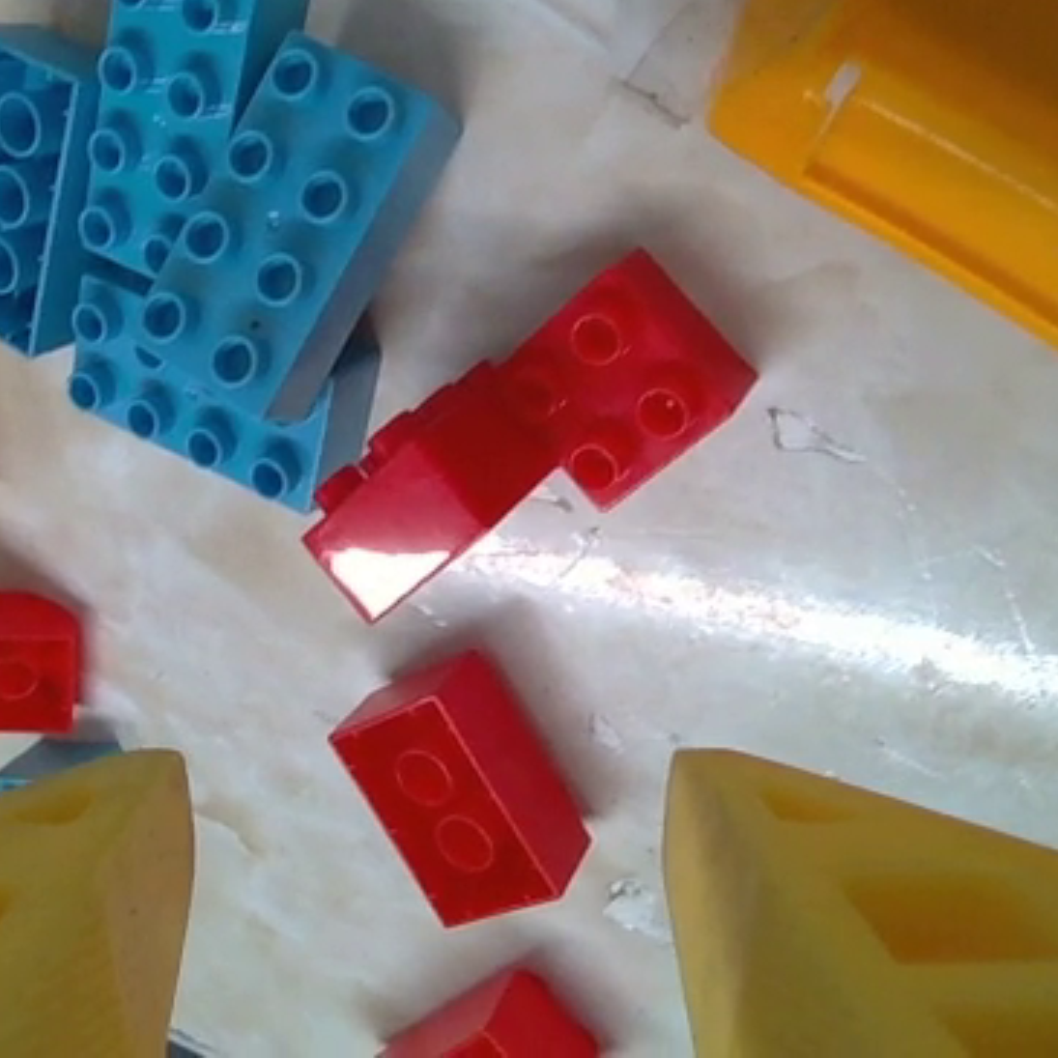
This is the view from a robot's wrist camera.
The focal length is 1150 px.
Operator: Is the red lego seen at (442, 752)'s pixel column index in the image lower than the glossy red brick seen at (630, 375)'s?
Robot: yes
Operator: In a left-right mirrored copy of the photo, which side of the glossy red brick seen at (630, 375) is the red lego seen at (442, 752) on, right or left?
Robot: right
